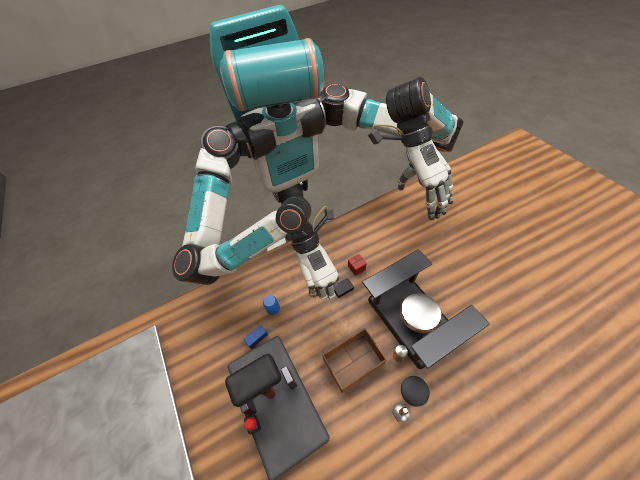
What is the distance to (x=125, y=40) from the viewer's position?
4103 millimetres

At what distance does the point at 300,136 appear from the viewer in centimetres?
91.2

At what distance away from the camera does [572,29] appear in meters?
3.907

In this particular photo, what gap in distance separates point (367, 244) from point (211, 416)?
0.683m

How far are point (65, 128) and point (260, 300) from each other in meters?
3.753

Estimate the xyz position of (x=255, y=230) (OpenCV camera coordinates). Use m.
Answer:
(-0.145, -0.021, 0.654)

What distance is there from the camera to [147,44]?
4.255m

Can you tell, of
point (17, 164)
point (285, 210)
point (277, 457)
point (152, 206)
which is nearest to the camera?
point (285, 210)

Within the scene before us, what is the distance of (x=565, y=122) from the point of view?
277.8 centimetres

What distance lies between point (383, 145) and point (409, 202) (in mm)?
1789

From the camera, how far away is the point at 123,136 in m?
3.056

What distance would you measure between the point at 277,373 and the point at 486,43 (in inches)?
191.58

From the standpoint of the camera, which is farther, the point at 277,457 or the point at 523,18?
the point at 523,18

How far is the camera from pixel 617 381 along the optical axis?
741 mm

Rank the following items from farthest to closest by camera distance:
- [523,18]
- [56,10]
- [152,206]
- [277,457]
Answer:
[523,18], [56,10], [152,206], [277,457]

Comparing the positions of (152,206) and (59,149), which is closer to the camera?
(152,206)

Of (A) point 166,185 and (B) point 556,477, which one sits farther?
(A) point 166,185

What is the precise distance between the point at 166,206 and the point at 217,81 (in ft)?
6.811

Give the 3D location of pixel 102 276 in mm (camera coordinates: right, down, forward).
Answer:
(-1550, 260, 2072)

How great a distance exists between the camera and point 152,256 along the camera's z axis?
2.147m

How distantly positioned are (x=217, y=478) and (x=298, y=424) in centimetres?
21.6

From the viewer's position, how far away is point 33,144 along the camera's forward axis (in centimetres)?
306.4

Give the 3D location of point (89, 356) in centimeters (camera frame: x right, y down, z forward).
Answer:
(-67.6, 34.2, 85.2)
